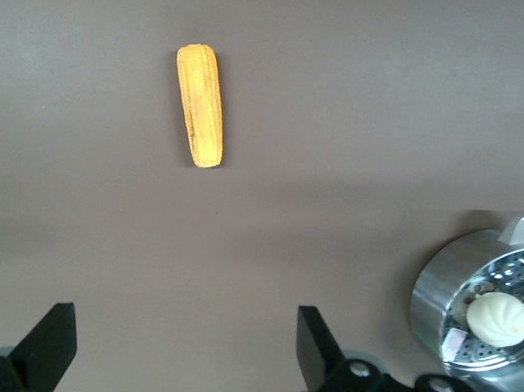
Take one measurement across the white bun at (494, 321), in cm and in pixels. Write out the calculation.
Actual span ≈ 8.0 cm
Endpoints: (494, 292), (494, 346)
Span in the image = 346 - 292 = 54 px
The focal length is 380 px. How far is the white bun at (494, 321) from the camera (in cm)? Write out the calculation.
Depth = focal length · actual span / span in the image = 380 · 8.0 / 54 = 56.3 cm
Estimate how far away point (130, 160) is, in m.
0.522
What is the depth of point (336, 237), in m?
0.554
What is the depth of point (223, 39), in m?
0.495
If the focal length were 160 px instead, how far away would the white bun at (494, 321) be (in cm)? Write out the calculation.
Depth = focal length · actual span / span in the image = 160 · 8.0 / 54 = 23.7 cm
